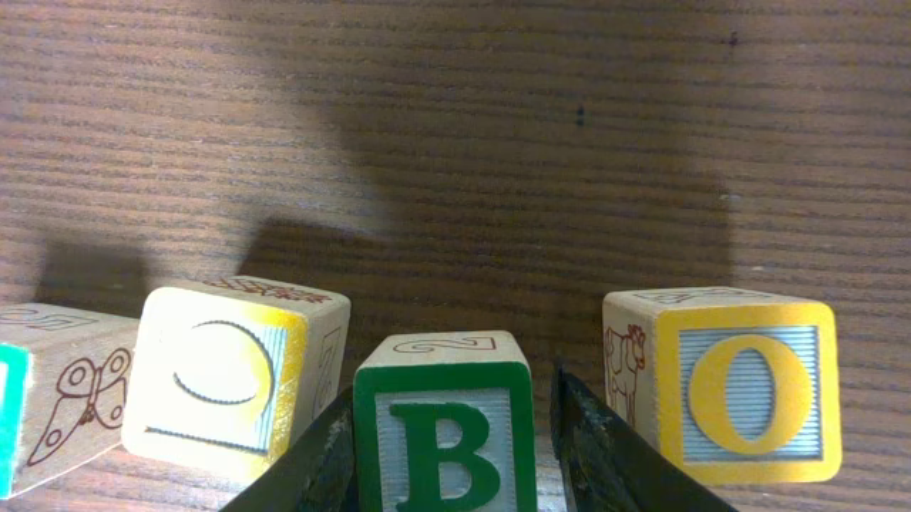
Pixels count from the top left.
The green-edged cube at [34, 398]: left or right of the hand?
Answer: Left
